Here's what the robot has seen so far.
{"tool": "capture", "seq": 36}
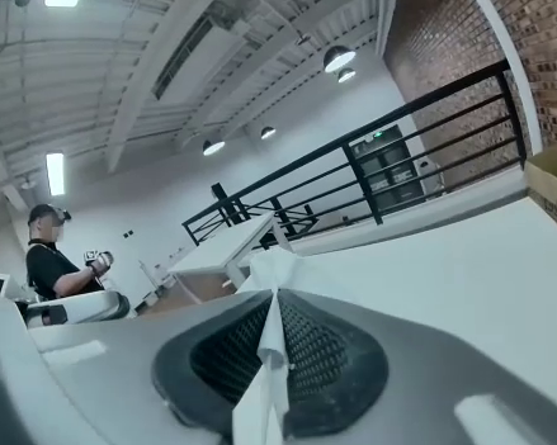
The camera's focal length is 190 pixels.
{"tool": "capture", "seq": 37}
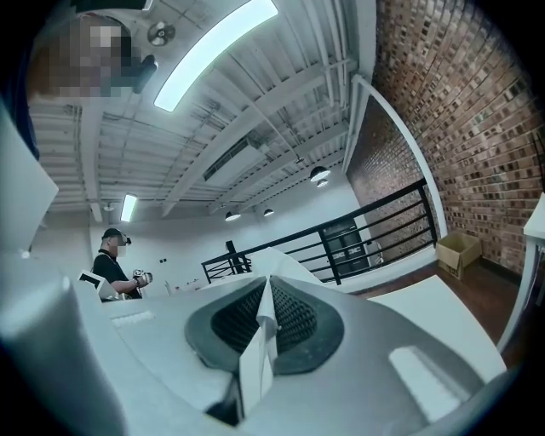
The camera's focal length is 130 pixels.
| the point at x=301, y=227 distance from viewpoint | 5.48 metres |
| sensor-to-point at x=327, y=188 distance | 4.99 metres |
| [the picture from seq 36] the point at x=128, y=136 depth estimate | 2.75 metres |
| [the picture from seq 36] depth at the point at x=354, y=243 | 1.69 metres |
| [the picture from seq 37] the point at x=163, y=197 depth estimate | 2.71 metres |
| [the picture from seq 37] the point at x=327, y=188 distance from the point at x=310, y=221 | 1.55 metres |
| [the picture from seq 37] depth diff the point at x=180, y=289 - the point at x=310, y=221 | -2.07 metres |
